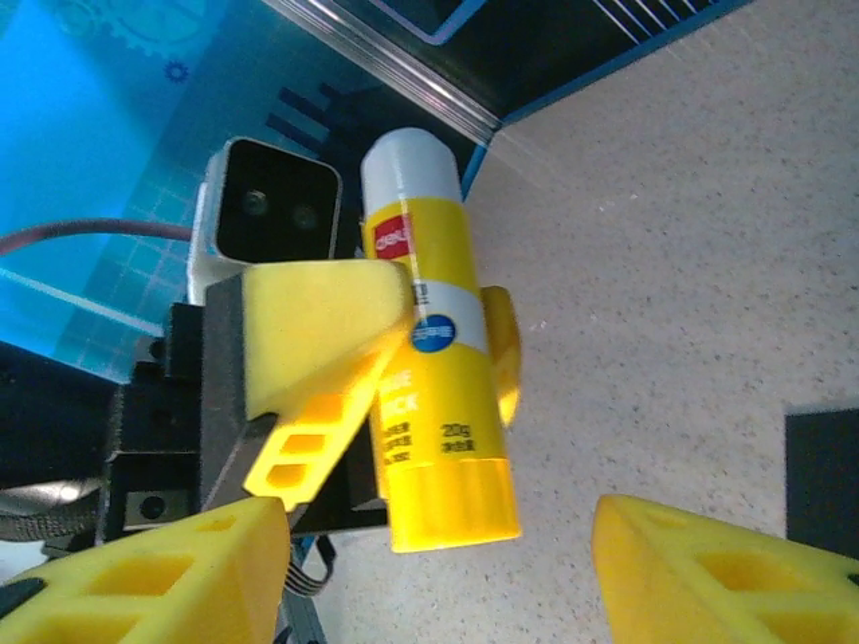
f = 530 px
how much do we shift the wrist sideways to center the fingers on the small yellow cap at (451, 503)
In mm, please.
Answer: right 2 millimeters
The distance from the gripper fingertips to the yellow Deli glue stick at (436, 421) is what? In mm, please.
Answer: 18 millimeters
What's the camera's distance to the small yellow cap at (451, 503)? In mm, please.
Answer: 92 millimeters
